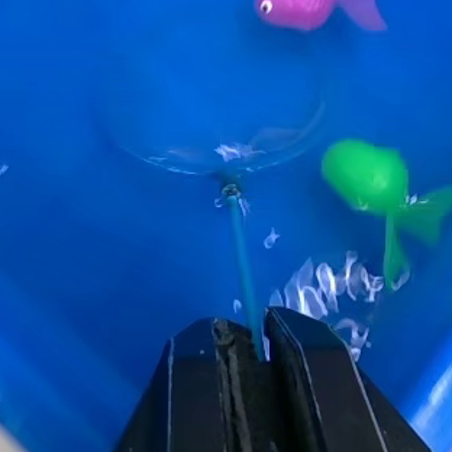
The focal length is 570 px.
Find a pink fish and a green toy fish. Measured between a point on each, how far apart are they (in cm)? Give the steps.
Pink fish: pixel (290, 2), depth: about 16.3 cm
Green toy fish: pixel (364, 173), depth: about 14.4 cm
Difference in the image plane: about 5.5 cm
Depth difference = 16.3 - 14.4 = 1.9 cm
Total distance = sqrt(difference in the image plane^2 + depth difference^2) = sqrt(5.5^2 + 1.9^2) = 5.8 cm
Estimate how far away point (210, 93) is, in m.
0.170
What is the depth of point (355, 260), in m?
0.147
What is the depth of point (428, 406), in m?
0.089
